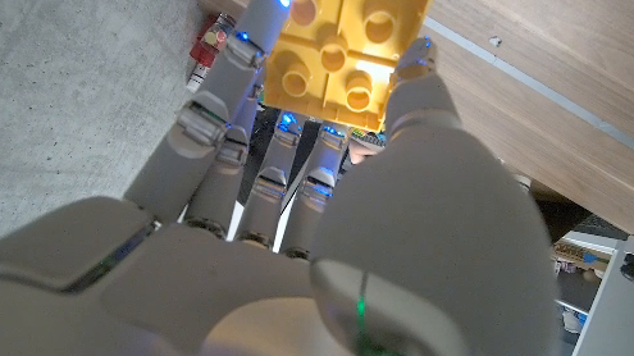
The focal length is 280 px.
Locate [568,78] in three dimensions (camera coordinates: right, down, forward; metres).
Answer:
(0.339, -0.125, 0.400)

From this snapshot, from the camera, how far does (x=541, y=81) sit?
426mm

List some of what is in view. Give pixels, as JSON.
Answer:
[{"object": "yellow lego block", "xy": [346, 45]}]

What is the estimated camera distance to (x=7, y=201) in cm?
53.9

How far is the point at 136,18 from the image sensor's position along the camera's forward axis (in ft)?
2.122

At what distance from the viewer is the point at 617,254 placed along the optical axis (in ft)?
4.910

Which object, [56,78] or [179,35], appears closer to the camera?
[56,78]

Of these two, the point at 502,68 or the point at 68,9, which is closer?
the point at 502,68

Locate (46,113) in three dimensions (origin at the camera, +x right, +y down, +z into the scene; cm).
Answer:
(-53.4, -11.8, 53.5)

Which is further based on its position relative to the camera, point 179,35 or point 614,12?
point 179,35

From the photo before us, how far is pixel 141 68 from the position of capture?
752mm

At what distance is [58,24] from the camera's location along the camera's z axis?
478 millimetres

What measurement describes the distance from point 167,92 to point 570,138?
1062mm

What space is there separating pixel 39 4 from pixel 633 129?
0.920 m

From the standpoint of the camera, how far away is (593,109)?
43.0cm

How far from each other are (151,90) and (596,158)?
1076 mm

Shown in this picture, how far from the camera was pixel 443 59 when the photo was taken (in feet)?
1.575

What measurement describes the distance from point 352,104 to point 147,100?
2.997ft
